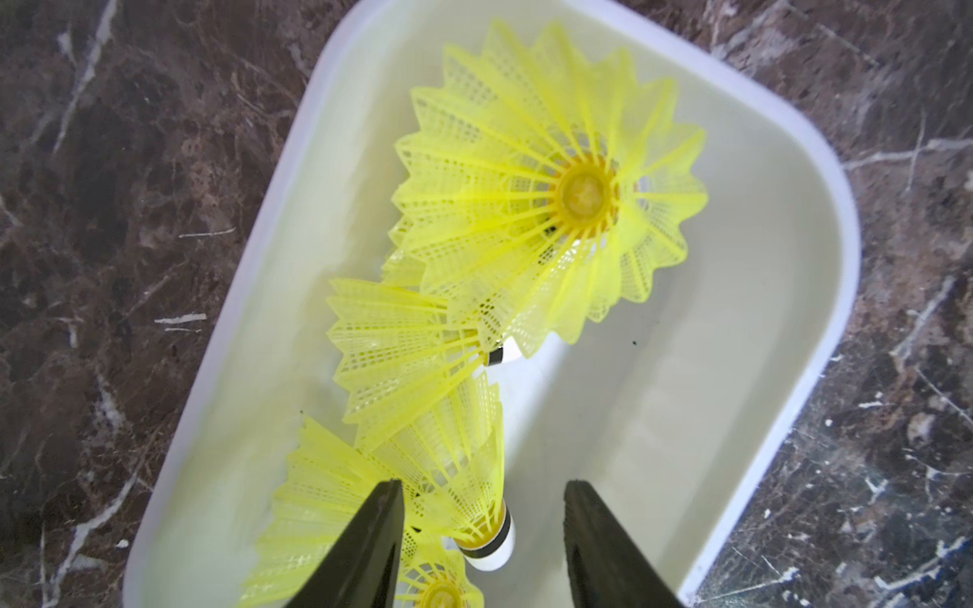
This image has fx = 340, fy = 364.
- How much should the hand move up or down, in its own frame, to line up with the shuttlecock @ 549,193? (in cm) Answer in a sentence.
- The gripper's vertical error to the shuttlecock @ 549,193, expressed in its own frame, is 6.9 cm up.
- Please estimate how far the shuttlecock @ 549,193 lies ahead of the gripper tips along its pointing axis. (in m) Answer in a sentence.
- In the pointing direction, the distance still to close between the jaws and the shuttlecock @ 549,193 is 0.045 m.
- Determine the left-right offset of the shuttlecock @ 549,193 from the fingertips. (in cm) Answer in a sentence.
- The side offset from the fingertips to the shuttlecock @ 549,193 works out to 2.0 cm to the right.
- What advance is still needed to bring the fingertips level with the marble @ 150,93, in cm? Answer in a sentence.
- In the pointing direction, the distance still to close between the jaws and the marble @ 150,93 is 12.0 cm.
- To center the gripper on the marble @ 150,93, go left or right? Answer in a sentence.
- To line up with the marble @ 150,93, the gripper must shift left.
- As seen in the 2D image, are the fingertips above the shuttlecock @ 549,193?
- No.
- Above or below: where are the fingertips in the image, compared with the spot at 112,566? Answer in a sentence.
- In the image, the fingertips are above the spot at 112,566.
